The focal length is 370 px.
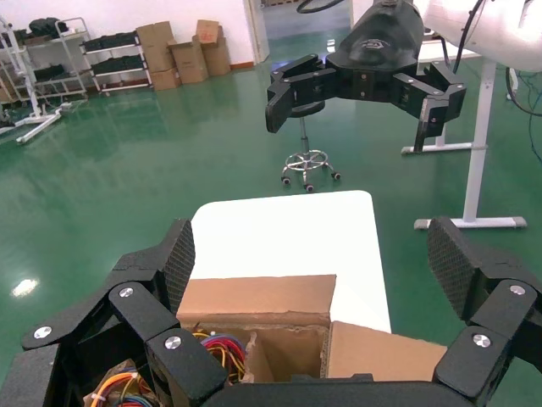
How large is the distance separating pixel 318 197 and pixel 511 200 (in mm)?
1519

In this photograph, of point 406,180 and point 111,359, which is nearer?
point 111,359

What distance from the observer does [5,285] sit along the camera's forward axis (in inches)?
81.17

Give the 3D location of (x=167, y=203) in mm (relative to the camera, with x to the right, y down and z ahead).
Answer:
(-724, 3, 2617)

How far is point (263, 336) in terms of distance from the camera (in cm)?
44.0

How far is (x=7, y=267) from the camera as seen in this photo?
2.183 m

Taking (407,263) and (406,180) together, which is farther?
(406,180)

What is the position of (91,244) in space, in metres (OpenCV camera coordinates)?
(-1.106, 0.254, 2.306)

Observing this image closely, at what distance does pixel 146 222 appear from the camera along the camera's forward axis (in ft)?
8.030

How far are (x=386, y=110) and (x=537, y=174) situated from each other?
155.7 cm

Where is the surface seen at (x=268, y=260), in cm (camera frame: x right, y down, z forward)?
(-0.6, 14.4, 92.7)

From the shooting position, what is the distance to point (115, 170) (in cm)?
306.1

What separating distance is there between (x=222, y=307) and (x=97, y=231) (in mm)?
2214

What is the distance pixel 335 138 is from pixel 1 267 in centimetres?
247.3

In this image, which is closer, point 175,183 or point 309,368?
point 309,368

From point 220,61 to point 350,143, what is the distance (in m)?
2.610

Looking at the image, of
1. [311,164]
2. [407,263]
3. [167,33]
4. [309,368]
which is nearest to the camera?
[309,368]

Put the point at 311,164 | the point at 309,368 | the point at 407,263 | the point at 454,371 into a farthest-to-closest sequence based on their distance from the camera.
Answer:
the point at 311,164 > the point at 407,263 > the point at 309,368 > the point at 454,371

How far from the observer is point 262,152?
3137 mm

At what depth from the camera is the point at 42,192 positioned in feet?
9.409

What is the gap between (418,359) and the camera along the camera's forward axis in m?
0.381

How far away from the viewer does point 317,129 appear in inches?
128.72

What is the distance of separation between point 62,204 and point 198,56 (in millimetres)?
2751
